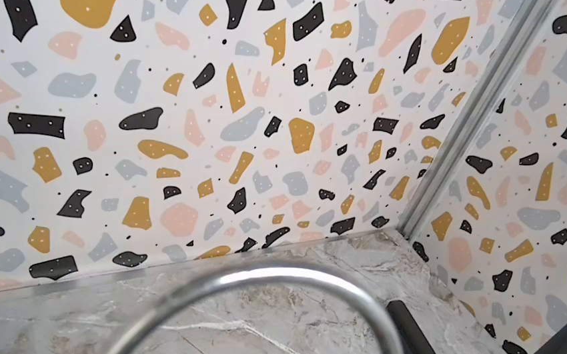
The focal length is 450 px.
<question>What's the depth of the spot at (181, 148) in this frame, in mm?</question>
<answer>572</answer>
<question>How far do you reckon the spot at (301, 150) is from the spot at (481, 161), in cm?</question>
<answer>35.4</answer>
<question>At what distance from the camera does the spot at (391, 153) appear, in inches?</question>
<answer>31.5</answer>
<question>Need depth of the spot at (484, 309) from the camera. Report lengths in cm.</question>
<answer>81.4</answer>
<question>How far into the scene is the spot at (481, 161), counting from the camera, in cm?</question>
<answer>82.7</answer>
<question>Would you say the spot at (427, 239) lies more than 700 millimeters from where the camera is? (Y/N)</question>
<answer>Y.</answer>
